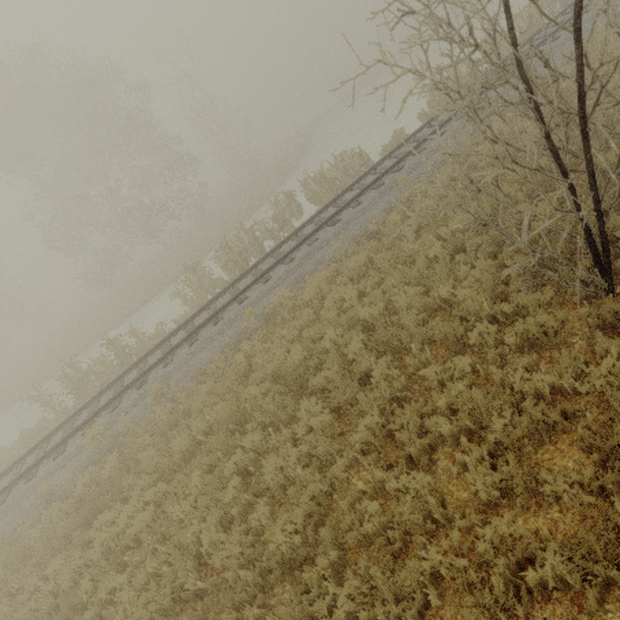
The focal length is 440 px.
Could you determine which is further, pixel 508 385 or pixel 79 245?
pixel 79 245

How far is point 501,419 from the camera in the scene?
5.35 m

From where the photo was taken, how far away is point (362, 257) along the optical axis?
37.4ft

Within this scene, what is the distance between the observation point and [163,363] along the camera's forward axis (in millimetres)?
13791

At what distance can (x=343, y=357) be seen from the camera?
336 inches

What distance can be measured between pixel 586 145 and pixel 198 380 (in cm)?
1040

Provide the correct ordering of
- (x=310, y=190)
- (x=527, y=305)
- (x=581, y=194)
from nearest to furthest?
(x=527, y=305), (x=581, y=194), (x=310, y=190)

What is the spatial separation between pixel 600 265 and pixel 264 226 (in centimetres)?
1627

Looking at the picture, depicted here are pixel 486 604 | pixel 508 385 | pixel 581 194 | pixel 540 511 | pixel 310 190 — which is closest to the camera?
pixel 486 604

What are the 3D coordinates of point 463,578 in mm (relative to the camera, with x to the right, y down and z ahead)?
(1585, 2740, 4642)

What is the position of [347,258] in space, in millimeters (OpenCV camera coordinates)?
(1024, -1415, 11706)

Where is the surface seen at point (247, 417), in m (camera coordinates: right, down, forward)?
(-1.31, 2.25, 9.51)

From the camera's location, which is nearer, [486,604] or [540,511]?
[486,604]

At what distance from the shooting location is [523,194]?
9499 mm

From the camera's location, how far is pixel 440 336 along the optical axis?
7077 mm

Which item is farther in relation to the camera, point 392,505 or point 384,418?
point 384,418

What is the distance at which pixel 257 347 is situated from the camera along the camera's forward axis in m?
11.5

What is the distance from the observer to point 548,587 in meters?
4.20

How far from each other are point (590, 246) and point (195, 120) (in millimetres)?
34226

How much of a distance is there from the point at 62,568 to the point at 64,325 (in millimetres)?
33670

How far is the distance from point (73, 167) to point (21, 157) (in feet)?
13.5

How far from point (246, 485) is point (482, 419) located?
449cm

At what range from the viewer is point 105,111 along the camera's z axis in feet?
92.5
